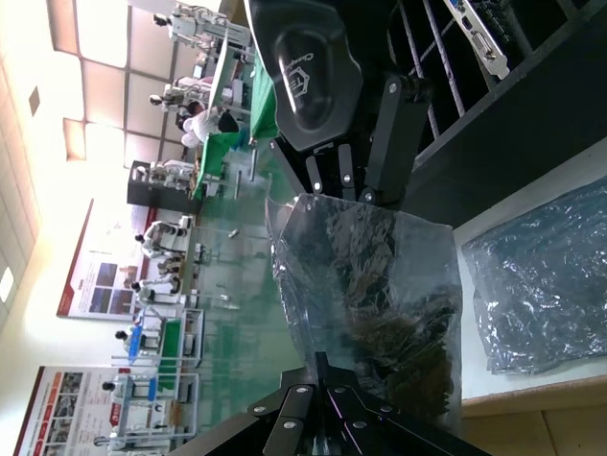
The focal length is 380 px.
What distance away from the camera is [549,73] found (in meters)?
0.320

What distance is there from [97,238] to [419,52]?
311.74 inches

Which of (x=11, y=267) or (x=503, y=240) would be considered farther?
(x=11, y=267)

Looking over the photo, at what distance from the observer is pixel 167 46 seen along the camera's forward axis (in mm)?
6252

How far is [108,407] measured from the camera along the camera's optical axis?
20.292 feet

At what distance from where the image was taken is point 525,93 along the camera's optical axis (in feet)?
1.109

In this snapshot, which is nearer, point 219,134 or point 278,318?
point 278,318

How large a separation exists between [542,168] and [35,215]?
8.045 m

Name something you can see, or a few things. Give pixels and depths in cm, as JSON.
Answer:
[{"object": "dark graphics card", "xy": [487, 44], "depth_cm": 36.3}]

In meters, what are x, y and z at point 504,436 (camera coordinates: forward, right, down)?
(0.416, 0.224, 0.232)

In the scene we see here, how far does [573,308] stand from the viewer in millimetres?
368

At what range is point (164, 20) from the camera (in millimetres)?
4874

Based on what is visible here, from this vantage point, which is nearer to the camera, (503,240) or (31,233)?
(503,240)

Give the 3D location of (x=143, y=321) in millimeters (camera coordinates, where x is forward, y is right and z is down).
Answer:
(6269, -2685, 1559)

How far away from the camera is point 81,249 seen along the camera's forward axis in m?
7.066

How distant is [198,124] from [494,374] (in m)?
4.983

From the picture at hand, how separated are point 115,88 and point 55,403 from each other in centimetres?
545.0

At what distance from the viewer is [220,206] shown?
6.599 meters
